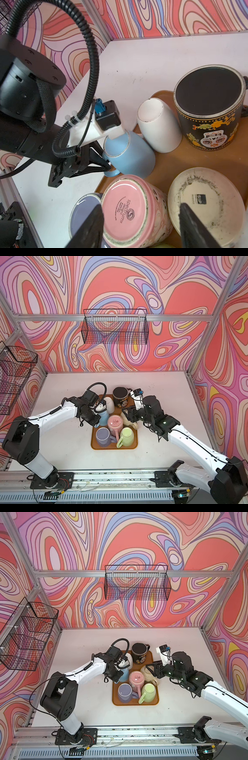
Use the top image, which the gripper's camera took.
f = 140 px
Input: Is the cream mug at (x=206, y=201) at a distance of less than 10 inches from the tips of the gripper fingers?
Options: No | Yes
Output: Yes
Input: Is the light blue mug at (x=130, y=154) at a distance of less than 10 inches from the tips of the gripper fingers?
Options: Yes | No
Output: Yes
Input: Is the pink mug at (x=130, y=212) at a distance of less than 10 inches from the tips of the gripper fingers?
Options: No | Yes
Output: Yes
